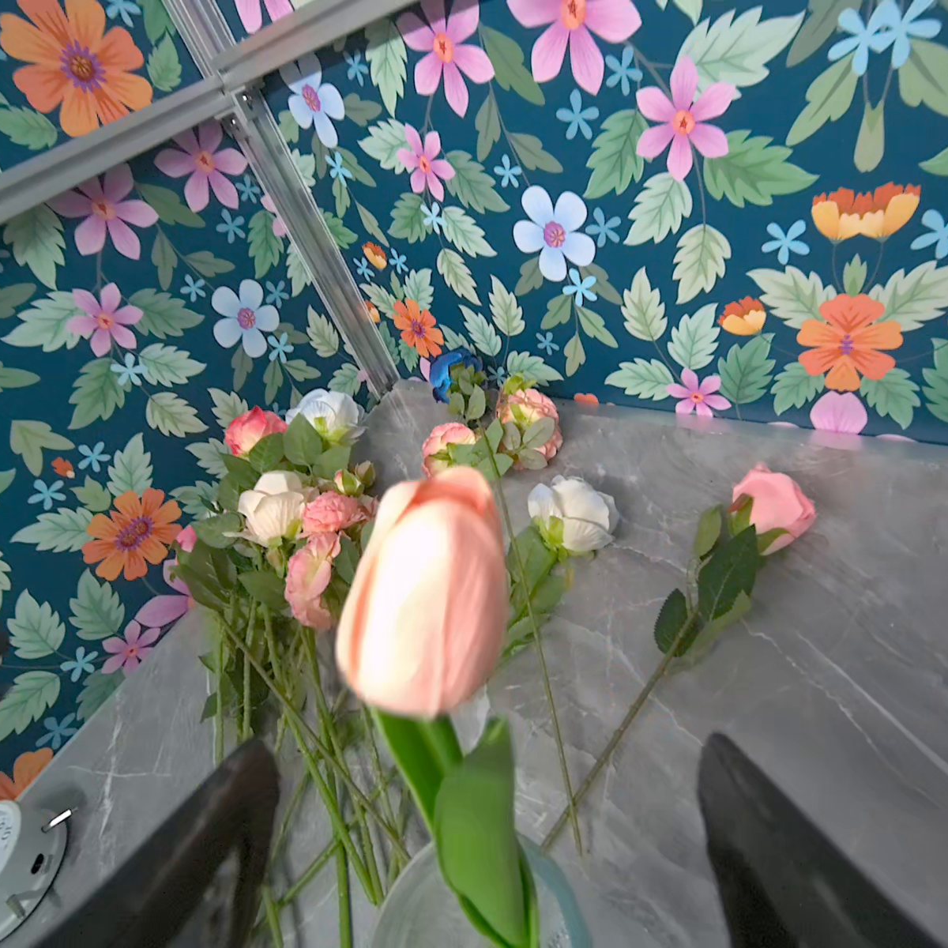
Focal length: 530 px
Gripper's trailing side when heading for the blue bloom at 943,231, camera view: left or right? left
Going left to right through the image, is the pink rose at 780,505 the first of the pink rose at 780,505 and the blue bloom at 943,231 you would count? yes
